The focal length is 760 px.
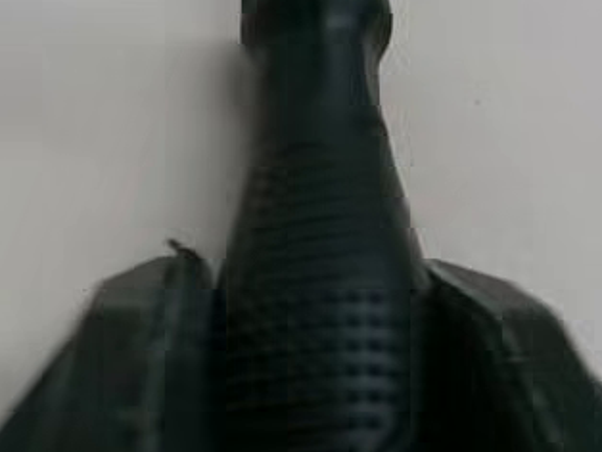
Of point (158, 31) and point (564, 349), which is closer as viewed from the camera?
point (564, 349)

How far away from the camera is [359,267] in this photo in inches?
3.15

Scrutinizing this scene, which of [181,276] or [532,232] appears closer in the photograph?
[181,276]

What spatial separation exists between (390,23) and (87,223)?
0.055 meters

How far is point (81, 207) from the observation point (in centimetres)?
11.3

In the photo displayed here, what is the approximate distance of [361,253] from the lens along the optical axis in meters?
0.081

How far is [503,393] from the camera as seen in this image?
0.064m

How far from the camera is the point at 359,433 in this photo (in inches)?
2.82

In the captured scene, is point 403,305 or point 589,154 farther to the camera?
point 589,154

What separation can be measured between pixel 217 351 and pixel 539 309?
3.3cm

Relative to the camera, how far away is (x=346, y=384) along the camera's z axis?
0.242 ft

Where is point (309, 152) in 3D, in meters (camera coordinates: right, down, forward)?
(0.001, -0.009, 0.092)

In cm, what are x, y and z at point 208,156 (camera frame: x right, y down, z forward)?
(-1.4, -1.1, 11.6)

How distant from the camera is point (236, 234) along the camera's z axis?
0.091 metres

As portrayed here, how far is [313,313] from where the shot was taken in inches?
3.06

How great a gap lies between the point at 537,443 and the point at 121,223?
2.80 inches

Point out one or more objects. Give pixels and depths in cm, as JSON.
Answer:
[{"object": "black-handled screwdriver", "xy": [317, 127], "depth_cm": 9.4}]

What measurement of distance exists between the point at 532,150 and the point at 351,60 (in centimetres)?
3.5
